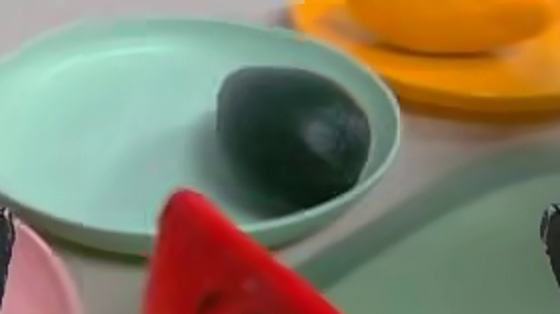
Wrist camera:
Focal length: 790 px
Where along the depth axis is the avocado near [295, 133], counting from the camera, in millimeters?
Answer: Depth: 291 millimeters.
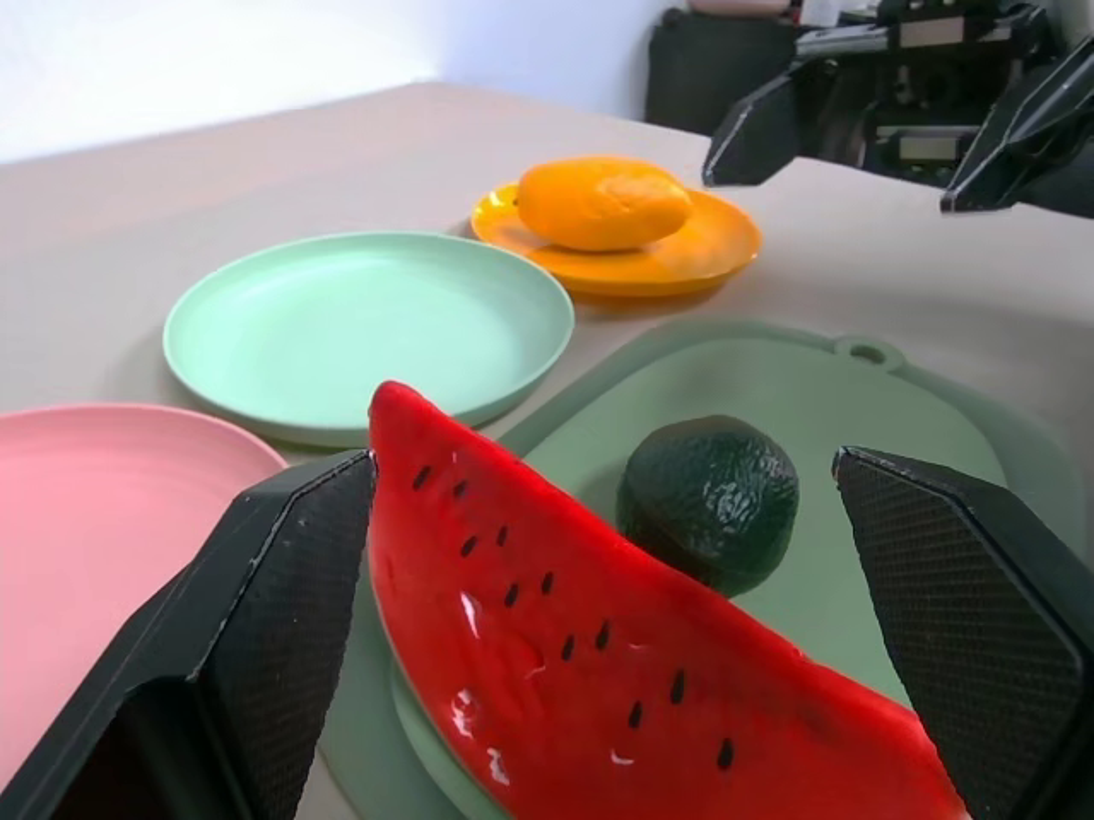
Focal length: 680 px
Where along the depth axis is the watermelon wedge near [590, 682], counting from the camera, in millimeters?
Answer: Depth: 139 millimeters.
